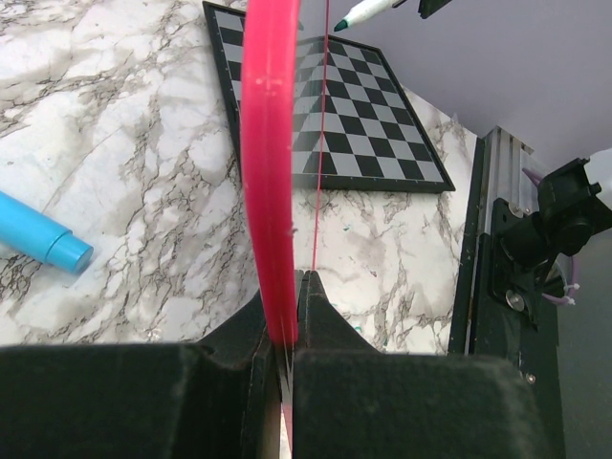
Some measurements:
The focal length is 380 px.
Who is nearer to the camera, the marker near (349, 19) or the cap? marker
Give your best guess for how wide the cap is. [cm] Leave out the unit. 2.7
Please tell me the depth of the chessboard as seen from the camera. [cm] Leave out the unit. 51.0
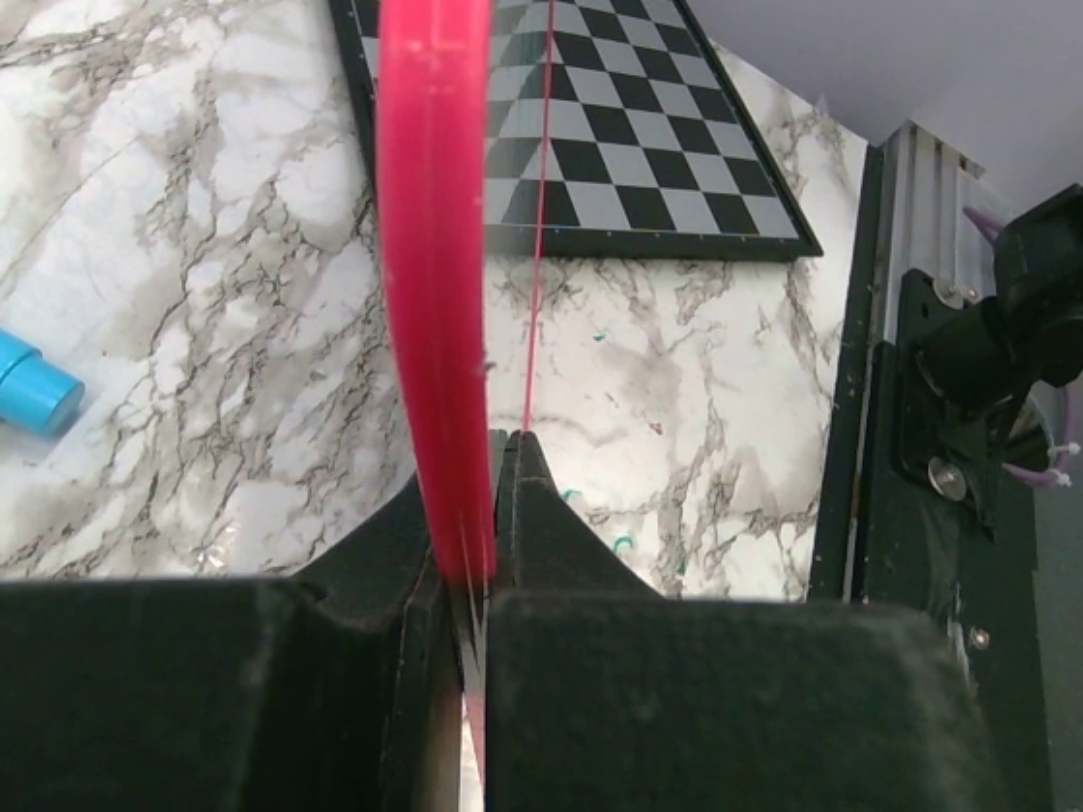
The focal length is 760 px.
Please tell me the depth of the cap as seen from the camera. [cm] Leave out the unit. 27.8
